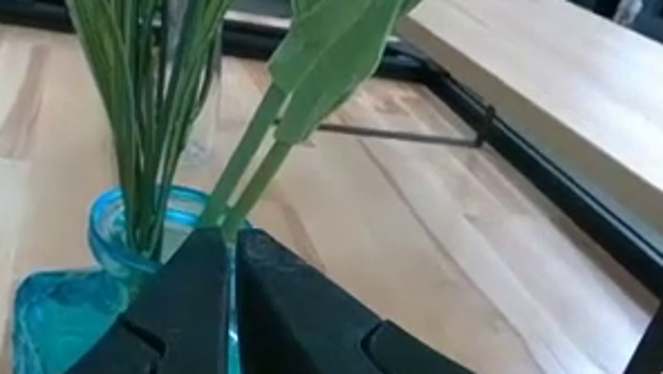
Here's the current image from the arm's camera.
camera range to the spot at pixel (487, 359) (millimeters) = 407
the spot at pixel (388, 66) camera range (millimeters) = 816
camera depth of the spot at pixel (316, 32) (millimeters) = 133
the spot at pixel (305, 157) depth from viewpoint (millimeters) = 573
